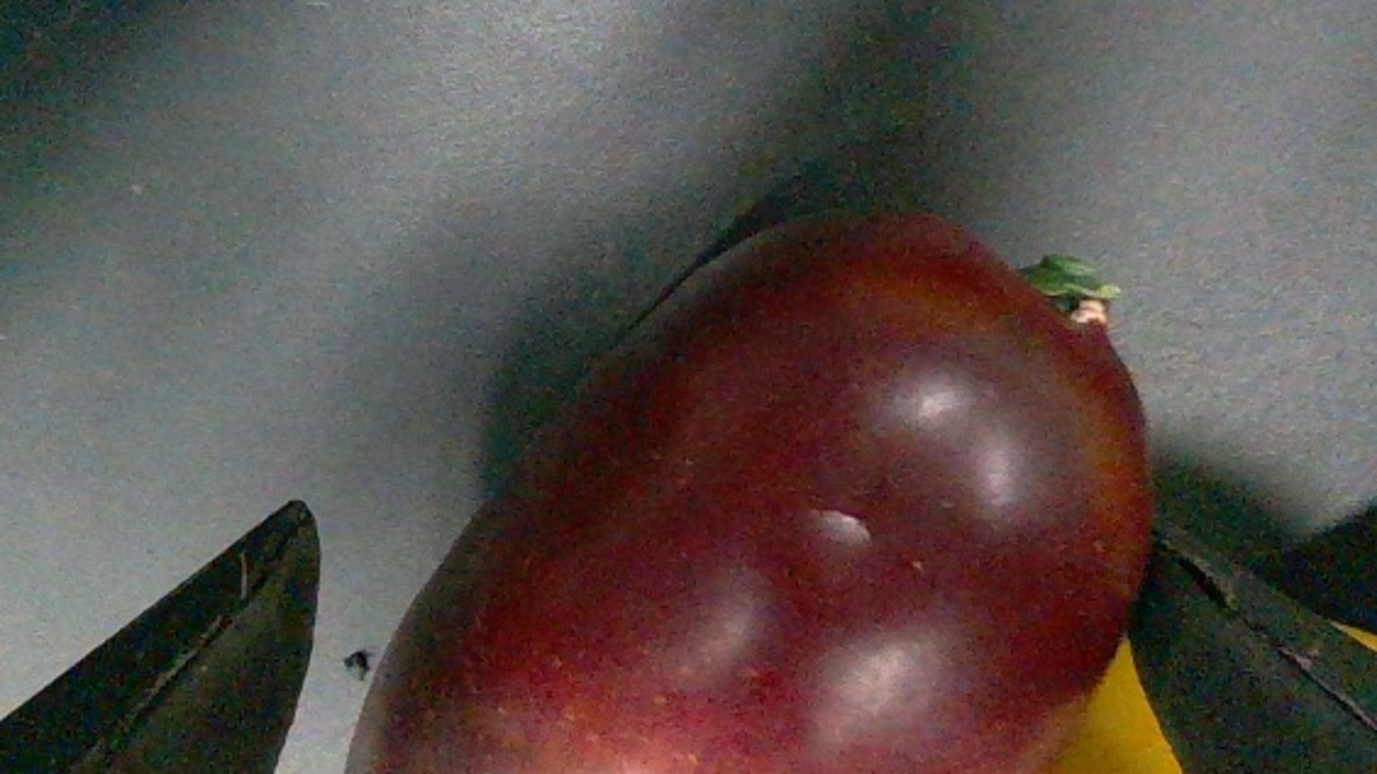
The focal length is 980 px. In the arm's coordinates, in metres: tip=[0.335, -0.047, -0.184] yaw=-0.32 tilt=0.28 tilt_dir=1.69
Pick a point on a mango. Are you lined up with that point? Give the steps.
Mango: pixel (784, 611)
Where the gripper would land: (714, 544)
Error right in the picture ≈ 0.007 m
Error up in the picture ≈ 0.004 m
Picture right, in the arm's axes = (cos(yaw), sin(yaw)) = (cos(-0.32), sin(-0.32)) = (0.949, -0.315)
Picture up, in the arm's axes = (-sin(yaw), cos(yaw)) = (0.315, 0.949)
Move = error right · picture right + error up · picture up = 0.007 · (0.949, -0.315) + 0.004 · (0.315, 0.949) = (0.008, 0.002) m
Goal = tip + move = (0.335, -0.047) + (0.008, 0.002) = (0.343, -0.045) m
Length of the move = √(0.008² + 0.002²) = 0.008 m
Lined up (within 0.02 m)? 0.008 < 0.02, so yes
